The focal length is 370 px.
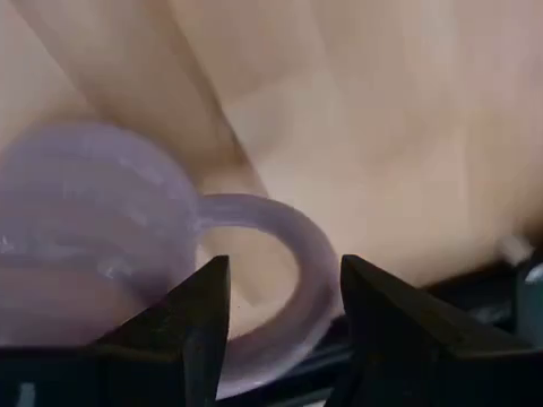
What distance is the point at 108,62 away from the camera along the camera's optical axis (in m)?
0.122

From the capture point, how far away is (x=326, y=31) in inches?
4.94

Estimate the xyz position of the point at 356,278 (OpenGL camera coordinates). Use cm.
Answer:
(2.1, -1.9, -9.3)

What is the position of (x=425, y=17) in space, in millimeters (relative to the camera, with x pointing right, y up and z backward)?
(53, 64, -128)

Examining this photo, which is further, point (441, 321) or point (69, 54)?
point (69, 54)

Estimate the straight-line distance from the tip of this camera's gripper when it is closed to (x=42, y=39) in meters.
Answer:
0.109

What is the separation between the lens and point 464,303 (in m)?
0.206

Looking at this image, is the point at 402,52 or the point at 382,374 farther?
the point at 402,52

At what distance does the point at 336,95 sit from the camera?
139 millimetres

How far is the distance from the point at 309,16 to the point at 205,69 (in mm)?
40

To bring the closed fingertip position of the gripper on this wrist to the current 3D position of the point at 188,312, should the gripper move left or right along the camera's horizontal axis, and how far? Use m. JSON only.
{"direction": "left", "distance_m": 0.021}

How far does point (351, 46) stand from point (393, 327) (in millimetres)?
97

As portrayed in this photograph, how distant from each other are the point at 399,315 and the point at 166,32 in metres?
0.111

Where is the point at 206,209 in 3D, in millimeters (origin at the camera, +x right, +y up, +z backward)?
(-22, -2, -124)

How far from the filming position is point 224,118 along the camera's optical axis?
0.139 metres

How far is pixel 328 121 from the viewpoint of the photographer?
0.476 ft

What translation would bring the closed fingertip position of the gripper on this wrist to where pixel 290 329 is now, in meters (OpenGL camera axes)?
(0.000, -0.019, 0.000)

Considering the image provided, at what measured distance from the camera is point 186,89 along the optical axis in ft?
0.430

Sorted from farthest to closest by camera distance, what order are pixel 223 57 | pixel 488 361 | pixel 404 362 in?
pixel 223 57 > pixel 404 362 > pixel 488 361

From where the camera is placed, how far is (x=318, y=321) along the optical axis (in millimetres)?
112

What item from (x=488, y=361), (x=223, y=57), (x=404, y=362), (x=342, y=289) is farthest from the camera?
(x=223, y=57)

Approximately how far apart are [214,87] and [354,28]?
0.053 metres

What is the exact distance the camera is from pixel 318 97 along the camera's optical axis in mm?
139

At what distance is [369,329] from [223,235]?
9.1 cm

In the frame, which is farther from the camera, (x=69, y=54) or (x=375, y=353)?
(x=69, y=54)

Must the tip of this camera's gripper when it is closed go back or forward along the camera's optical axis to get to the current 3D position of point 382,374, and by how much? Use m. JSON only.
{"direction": "back", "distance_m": 0.029}

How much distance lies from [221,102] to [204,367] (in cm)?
9.5
